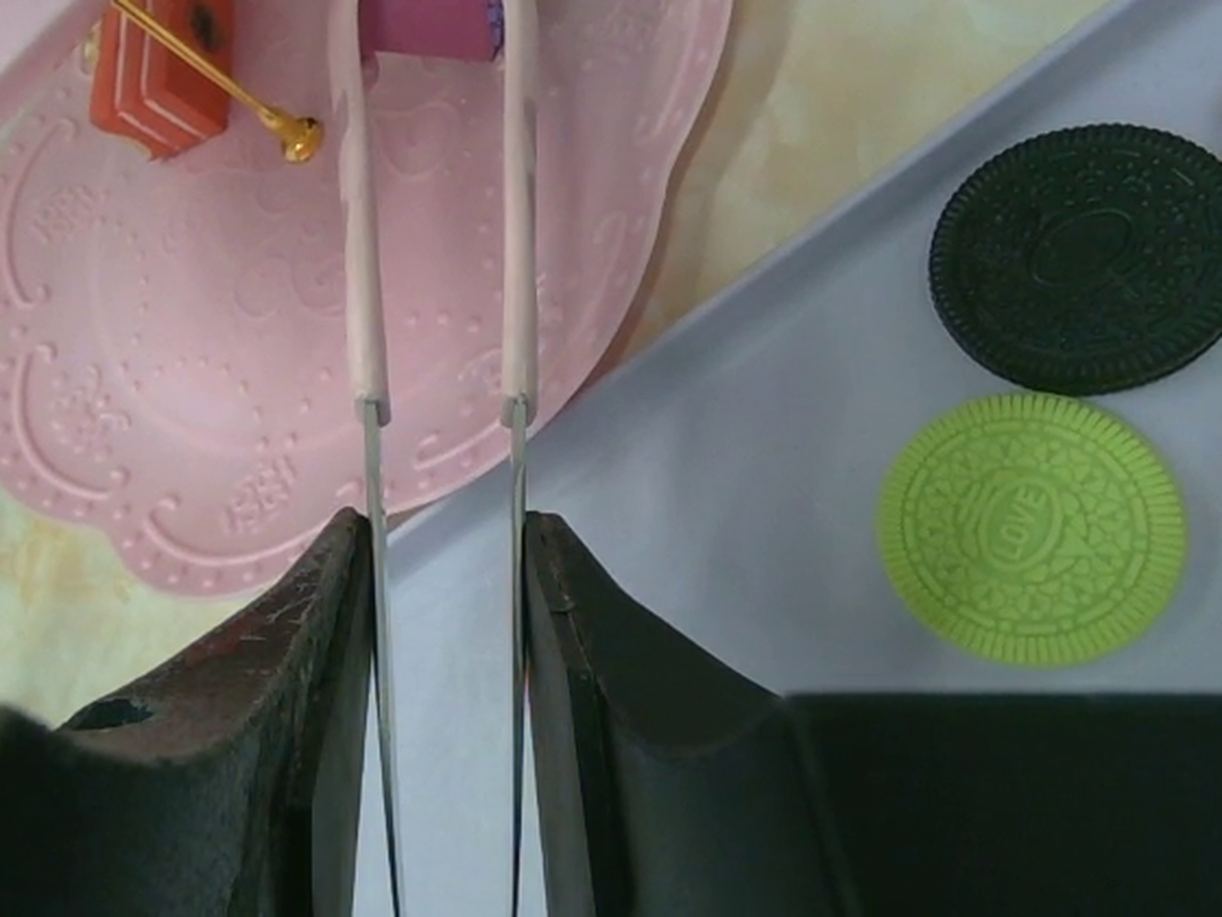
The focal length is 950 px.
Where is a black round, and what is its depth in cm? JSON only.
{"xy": [1098, 234], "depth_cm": 15.3}
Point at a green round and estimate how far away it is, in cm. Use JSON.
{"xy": [1033, 507], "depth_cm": 15.2}
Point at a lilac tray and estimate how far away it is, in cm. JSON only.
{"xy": [712, 463], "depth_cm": 18.8}
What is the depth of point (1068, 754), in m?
0.033
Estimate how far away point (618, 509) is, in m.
0.196
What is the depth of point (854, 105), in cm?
19.6
